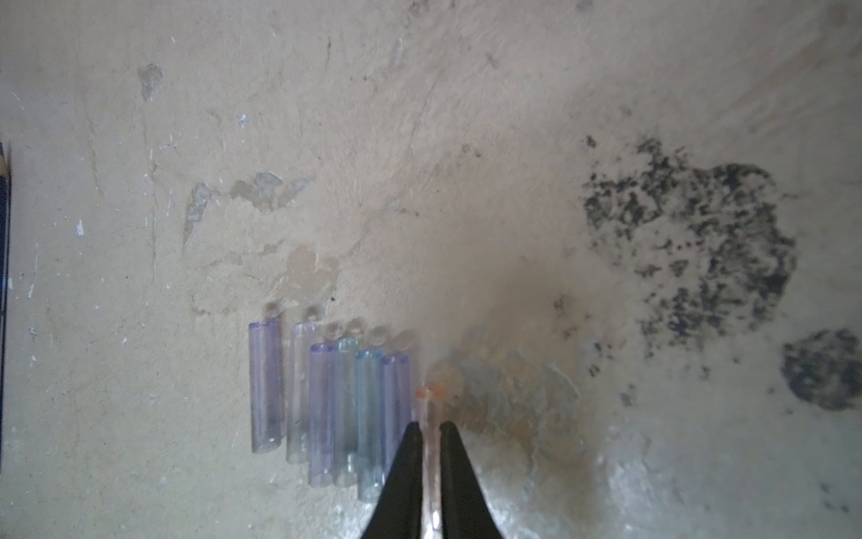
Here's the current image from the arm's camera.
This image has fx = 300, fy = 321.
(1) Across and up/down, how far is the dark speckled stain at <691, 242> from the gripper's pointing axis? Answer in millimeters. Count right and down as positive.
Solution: (74, -55)
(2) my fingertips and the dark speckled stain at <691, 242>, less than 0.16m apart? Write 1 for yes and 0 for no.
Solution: 1
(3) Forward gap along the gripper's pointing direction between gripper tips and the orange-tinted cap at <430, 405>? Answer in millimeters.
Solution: 12
